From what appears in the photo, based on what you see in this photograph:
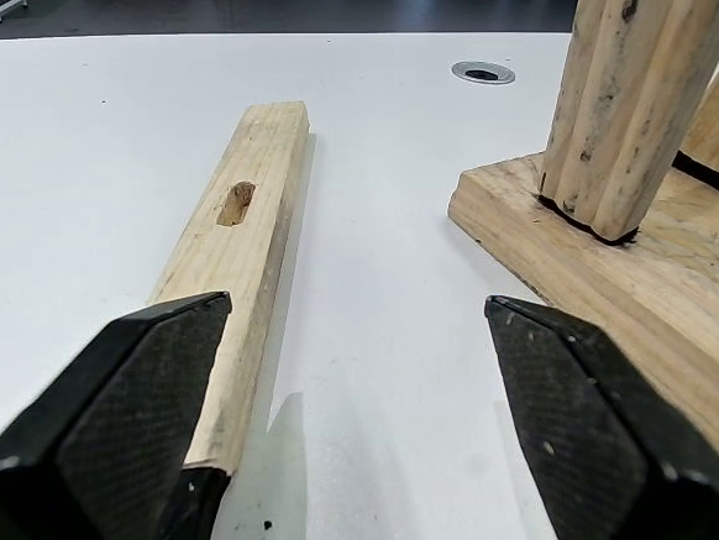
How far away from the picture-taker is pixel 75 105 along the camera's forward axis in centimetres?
27.3

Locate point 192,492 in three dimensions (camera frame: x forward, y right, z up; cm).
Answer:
(8.3, -3.8, -5.0)

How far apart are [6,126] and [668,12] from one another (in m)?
0.347

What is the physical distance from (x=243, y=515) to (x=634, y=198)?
16.3 cm

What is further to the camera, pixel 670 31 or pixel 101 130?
pixel 101 130

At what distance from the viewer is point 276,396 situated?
0.126 meters

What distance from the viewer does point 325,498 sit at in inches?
4.12

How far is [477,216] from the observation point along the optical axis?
18.1 centimetres

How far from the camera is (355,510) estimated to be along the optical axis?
0.102 meters

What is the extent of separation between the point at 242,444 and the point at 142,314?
0.177 ft

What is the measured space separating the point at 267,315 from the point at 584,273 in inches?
4.74

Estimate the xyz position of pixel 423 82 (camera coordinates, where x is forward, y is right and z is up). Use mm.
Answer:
(337, 56, 165)

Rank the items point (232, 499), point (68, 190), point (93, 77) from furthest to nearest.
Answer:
point (93, 77), point (68, 190), point (232, 499)

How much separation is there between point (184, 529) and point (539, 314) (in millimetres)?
88

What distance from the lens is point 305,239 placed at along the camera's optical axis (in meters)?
0.185

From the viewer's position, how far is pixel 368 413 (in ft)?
0.403

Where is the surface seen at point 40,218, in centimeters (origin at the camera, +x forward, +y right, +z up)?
(18.7, -15.5, 2.5)

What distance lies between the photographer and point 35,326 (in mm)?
143

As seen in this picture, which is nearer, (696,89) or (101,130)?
(696,89)

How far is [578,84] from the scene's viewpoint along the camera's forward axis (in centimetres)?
13.2

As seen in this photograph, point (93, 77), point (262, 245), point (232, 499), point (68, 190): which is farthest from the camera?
point (93, 77)

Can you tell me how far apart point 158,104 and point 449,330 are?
10.42 inches

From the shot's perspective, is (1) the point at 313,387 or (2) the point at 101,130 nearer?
(1) the point at 313,387
